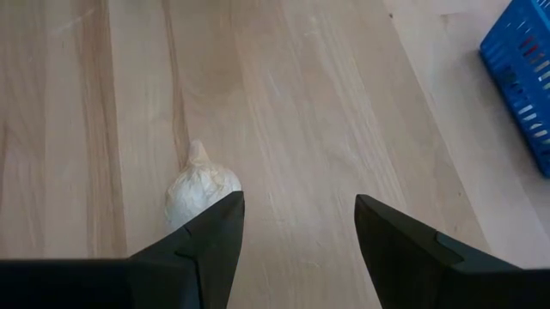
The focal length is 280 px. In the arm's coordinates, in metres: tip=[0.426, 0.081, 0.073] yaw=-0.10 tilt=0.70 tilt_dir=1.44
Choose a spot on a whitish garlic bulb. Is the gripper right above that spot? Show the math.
Whitish garlic bulb: at (207, 181)
Spot straight below the gripper: (289, 223)
Offset right in the image ≈ -0.046 m
Offset up in the image ≈ 0.017 m
Image right, in the arm's axes = (cos(yaw), sin(yaw)) = (cos(-0.10), sin(-0.10)) = (0.995, -0.100)
Image up, in the arm's axes = (-sin(yaw), cos(yaw)) = (0.100, 0.995)
Move = offset right * image right + offset up * image up = -0.046 * (0.995, -0.100) + 0.017 * (0.100, 0.995) = (-0.044, 0.022) m
New position = tip + move = (0.426, 0.081) + (-0.044, 0.022) = (0.382, 0.103) m
Distance to move = sqrt((-0.044)^2 + 0.022^2) = 0.049 m
Lined up (within 0.02 m)? 0.049 >= 0.02, so no
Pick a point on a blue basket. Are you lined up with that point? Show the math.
Blue basket: at (516, 42)
Spot straight below the gripper: (289, 223)
Offset right in the image ≈ 0.167 m
Offset up in the image ≈ 0.129 m
Image right, in the arm's axes = (cos(yaw), sin(yaw)) = (cos(-0.10), sin(-0.10)) = (0.995, -0.100)
Image up, in the arm's axes = (-sin(yaw), cos(yaw)) = (0.100, 0.995)
Move = offset right * image right + offset up * image up = 0.167 * (0.995, -0.100) + 0.129 * (0.100, 0.995) = (0.179, 0.112) m
New position = tip + move = (0.426, 0.081) + (0.179, 0.112) = (0.605, 0.193) m
Distance to move = sqrt(0.179^2 + 0.112^2) = 0.211 m
Lined up (within 0.02 m)? 0.211 >= 0.02, so no
